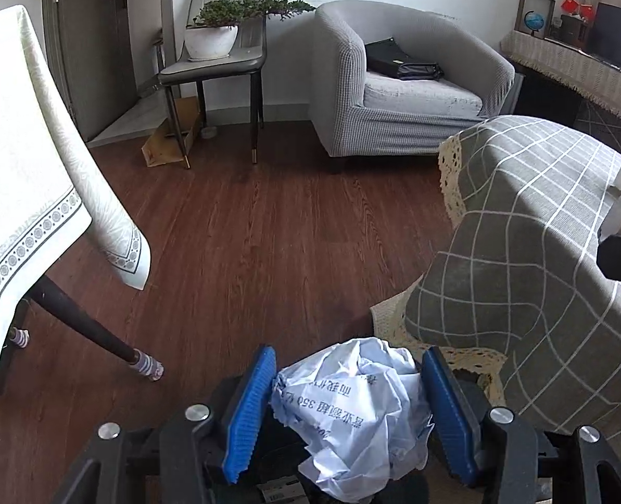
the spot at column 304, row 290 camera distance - 80.3 cm.
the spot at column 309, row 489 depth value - 45.0 cm.
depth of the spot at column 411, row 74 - 104.4 cm.
